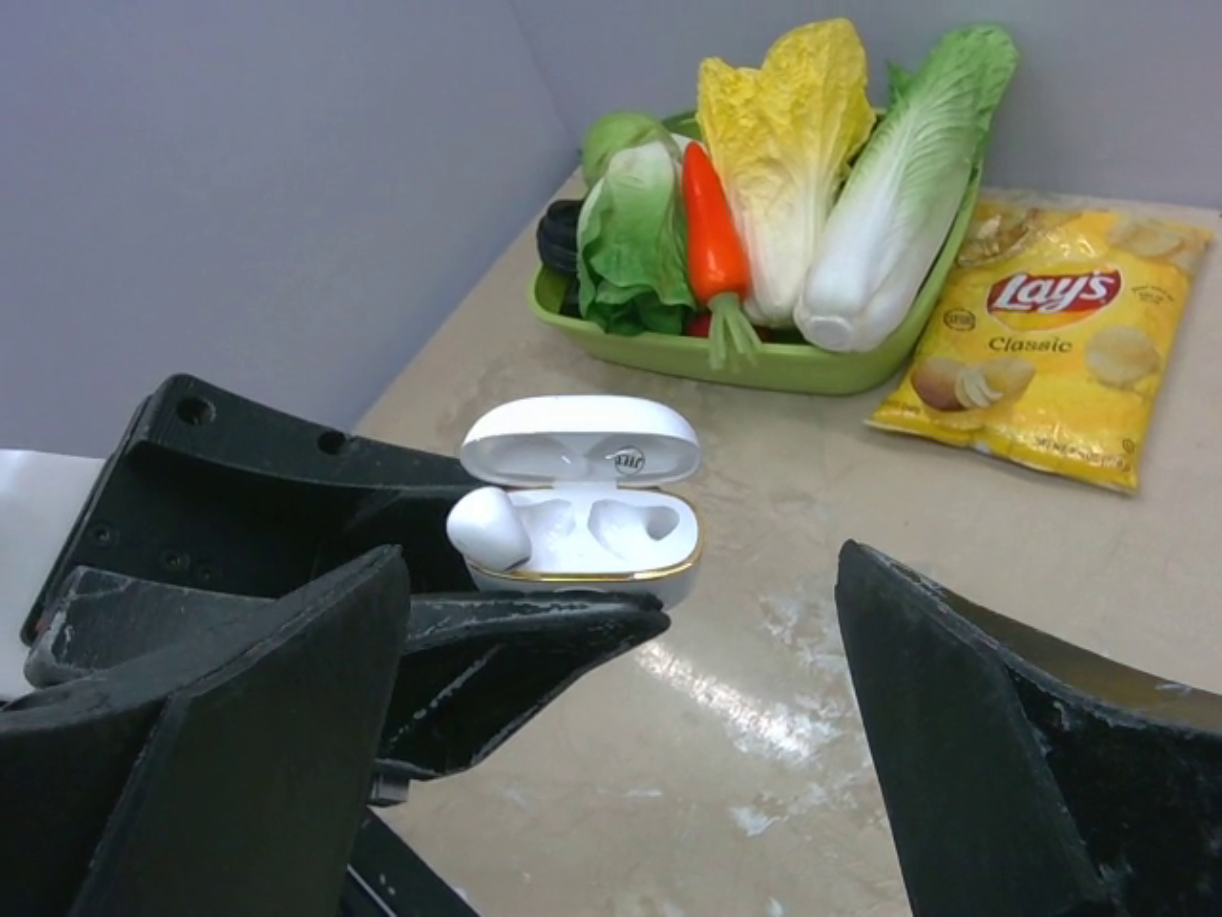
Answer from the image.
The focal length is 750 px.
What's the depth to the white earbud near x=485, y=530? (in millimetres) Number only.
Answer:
153
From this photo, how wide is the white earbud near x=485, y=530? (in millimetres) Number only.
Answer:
14
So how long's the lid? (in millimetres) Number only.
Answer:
49
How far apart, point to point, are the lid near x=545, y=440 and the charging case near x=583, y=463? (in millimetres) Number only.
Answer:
11
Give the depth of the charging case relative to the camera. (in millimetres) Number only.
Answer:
165
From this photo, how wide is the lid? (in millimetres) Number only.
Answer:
19
